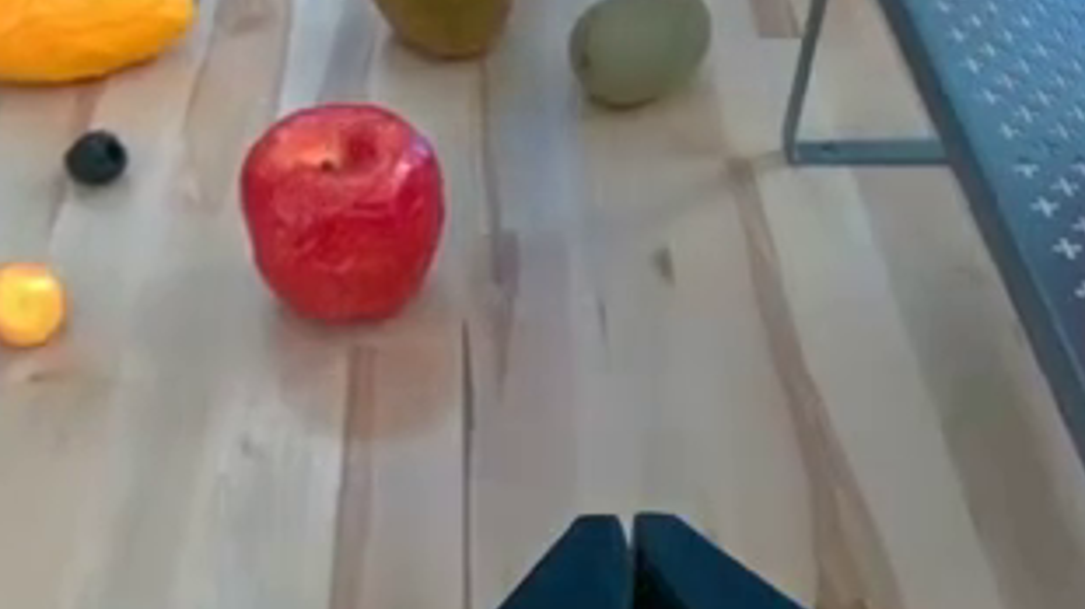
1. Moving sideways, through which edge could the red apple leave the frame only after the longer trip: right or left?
Right
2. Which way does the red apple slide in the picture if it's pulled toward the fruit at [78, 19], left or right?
Left
